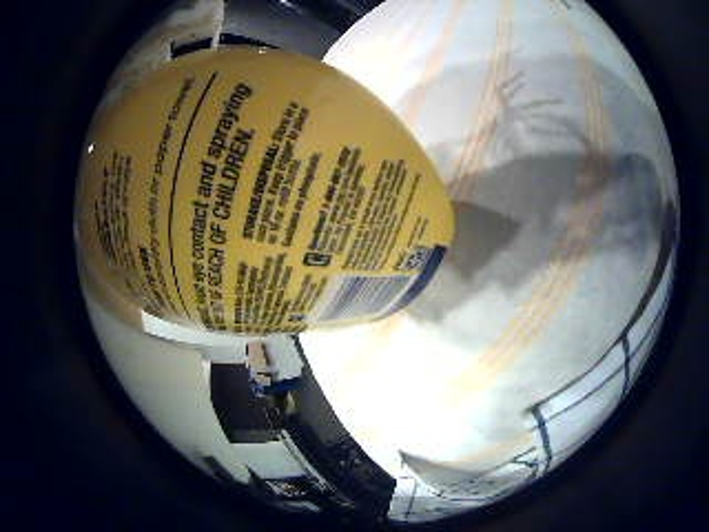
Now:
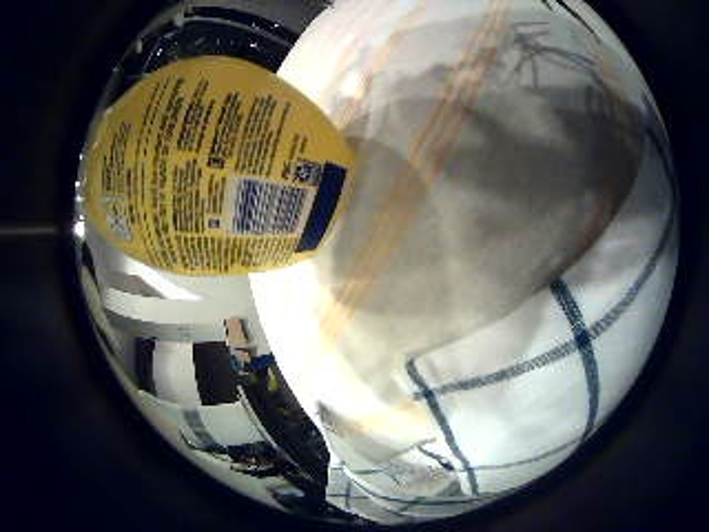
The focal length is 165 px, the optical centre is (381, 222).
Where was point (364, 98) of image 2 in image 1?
[471, 157]
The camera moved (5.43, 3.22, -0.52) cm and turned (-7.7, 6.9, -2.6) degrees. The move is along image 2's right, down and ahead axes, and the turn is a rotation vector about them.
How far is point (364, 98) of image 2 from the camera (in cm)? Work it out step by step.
In image 1: (471, 157)
Lens distortion: too large to triangulate
Estimated depth ≈ 9.0 cm
